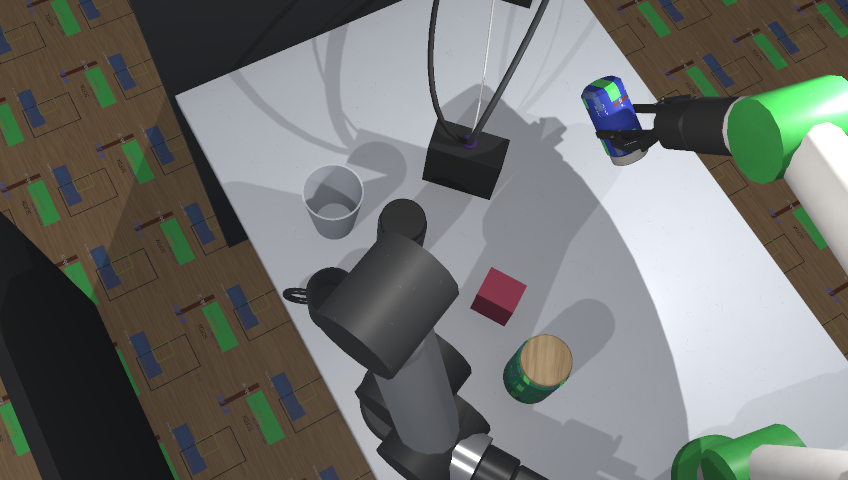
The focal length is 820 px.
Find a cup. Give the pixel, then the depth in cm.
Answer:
(333, 199), 131.9 cm

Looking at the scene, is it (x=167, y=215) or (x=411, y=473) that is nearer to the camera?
(x=411, y=473)

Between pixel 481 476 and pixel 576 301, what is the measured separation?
1.163ft

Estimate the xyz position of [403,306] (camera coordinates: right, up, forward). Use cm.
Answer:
(-2.1, -6.8, 83.8)

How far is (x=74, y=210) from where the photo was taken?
2.05 m

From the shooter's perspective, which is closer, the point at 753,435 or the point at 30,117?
the point at 753,435

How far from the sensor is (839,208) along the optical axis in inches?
32.16

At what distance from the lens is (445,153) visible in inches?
49.35

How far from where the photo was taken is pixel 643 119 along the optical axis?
1.44 m

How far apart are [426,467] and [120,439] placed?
0.69 m

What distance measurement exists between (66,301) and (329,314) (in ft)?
3.29

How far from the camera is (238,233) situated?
200.2 centimetres

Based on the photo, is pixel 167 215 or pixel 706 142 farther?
pixel 167 215

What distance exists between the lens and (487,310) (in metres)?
1.26

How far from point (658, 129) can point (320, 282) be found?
53.7cm

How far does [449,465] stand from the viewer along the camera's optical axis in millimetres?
1080

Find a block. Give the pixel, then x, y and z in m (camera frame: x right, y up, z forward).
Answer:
[498,296], at (0.110, -0.084, 1.219)

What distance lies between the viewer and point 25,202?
6.722 feet

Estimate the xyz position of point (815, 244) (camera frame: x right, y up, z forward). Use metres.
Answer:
(1.040, -0.012, 2.187)
